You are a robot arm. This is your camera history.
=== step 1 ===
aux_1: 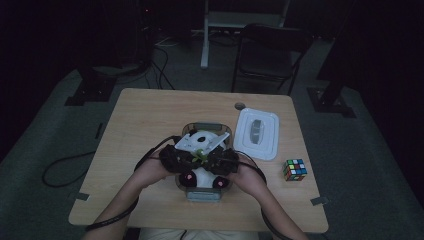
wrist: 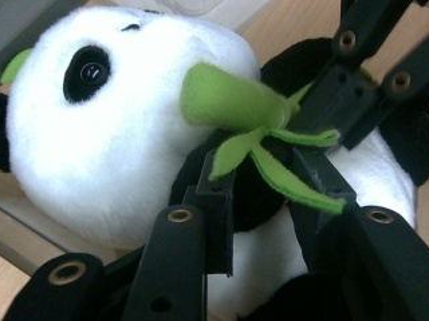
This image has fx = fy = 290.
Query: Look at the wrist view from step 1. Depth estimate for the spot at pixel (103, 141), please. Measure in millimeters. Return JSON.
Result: {"answer_mm": 93}
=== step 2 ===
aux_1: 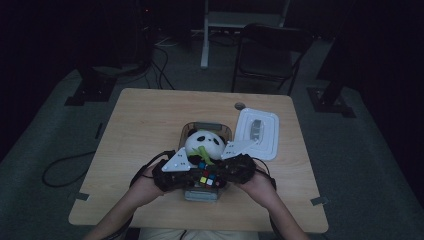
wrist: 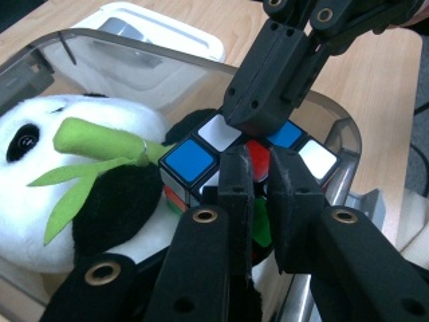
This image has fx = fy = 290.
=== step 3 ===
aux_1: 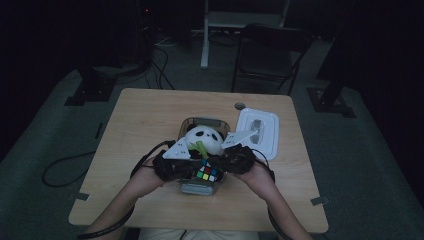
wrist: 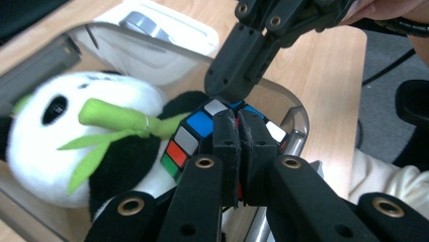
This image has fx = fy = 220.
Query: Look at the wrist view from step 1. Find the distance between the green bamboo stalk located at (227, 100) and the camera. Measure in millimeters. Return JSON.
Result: {"answer_mm": 83}
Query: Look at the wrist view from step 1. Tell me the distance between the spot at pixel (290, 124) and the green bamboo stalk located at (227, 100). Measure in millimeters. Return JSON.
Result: {"answer_mm": 24}
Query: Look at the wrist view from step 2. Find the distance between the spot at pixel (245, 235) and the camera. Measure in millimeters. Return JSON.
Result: {"answer_mm": 75}
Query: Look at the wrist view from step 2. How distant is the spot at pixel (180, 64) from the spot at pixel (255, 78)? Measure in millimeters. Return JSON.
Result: {"answer_mm": 97}
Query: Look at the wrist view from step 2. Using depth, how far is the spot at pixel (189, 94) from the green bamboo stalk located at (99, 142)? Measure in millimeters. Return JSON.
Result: {"answer_mm": 88}
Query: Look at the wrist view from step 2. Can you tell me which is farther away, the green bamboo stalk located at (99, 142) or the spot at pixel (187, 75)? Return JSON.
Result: {"answer": "spot at pixel (187, 75)"}
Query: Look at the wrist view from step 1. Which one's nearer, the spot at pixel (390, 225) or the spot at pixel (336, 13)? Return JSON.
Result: {"answer": "spot at pixel (390, 225)"}
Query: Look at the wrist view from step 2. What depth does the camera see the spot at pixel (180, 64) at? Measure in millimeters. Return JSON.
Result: {"answer_mm": 195}
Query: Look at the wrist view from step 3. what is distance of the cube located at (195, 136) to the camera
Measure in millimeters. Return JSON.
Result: {"answer_mm": 96}
